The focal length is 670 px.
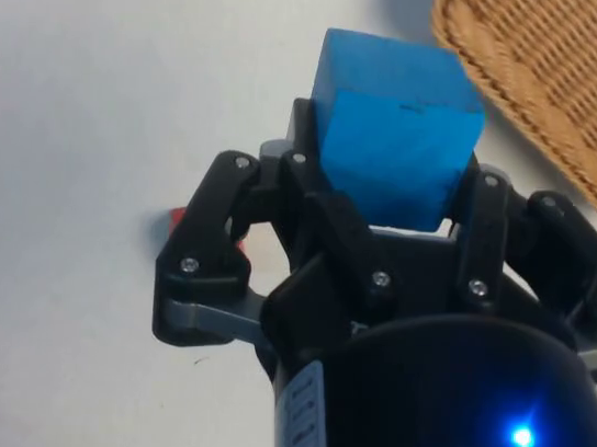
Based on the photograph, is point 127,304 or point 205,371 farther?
point 205,371

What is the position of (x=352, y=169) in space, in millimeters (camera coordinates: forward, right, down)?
(189, 15, -15)

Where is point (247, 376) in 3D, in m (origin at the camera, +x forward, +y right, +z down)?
(0.632, -0.048, 0.146)

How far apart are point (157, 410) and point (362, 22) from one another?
40.9 cm

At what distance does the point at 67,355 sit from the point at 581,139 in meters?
0.461

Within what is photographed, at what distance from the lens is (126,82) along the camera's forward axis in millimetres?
455

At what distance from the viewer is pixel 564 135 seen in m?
0.482

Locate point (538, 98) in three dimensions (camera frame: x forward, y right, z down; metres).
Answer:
(0.476, 0.169, -0.088)

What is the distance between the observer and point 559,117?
492 mm

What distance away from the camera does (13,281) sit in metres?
0.534

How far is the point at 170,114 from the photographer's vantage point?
1.549ft

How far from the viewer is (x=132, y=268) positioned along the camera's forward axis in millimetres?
543

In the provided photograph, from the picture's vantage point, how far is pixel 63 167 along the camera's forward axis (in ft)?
1.588

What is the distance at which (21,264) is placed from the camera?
1.728ft

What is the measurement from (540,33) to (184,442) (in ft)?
1.625

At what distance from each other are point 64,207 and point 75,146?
5.3 centimetres

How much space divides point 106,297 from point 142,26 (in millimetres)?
232

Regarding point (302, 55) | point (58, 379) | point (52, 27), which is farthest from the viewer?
point (58, 379)

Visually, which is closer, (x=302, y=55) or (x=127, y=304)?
(x=302, y=55)

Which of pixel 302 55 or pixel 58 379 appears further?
pixel 58 379

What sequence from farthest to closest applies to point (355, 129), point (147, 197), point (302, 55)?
1. point (147, 197)
2. point (302, 55)
3. point (355, 129)

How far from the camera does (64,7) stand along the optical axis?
1.387 feet

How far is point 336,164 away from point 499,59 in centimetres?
30.3
